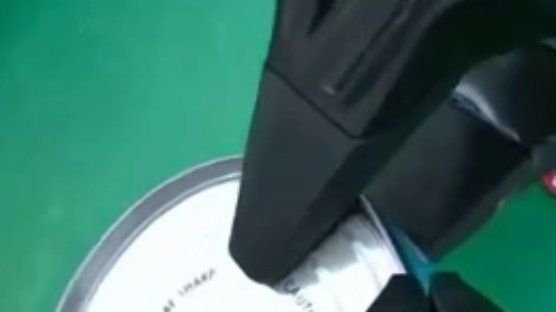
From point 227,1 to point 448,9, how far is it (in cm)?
18.3

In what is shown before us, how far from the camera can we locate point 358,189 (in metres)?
0.12

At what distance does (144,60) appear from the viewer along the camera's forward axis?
25.8cm

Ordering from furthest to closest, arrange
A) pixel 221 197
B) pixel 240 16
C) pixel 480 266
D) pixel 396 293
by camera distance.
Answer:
pixel 240 16, pixel 480 266, pixel 221 197, pixel 396 293

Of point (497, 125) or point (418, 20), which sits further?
point (497, 125)

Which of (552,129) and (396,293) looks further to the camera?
(552,129)

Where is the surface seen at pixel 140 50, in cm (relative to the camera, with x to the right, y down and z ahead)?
(-4.9, -3.8, 26.0)

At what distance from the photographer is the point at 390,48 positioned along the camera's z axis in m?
0.10

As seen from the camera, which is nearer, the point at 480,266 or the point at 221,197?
the point at 221,197

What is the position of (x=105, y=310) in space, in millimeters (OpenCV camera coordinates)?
(-33, 31, 138)

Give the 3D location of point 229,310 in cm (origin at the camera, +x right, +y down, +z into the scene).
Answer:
(-0.8, 2.8, 12.6)

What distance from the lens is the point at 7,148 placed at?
0.24 meters

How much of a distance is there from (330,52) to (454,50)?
2.0 centimetres

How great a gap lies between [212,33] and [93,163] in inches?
2.62

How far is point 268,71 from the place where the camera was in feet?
0.40

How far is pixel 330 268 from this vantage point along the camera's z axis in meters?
0.12

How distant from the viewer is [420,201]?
0.491ft

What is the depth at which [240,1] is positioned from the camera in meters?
0.27

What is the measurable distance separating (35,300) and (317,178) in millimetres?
131

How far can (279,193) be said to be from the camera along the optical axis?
0.390 feet

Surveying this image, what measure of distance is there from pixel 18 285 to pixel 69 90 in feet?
0.24

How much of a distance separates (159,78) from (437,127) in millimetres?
128

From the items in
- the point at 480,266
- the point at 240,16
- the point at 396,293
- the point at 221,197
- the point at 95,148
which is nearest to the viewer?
the point at 396,293
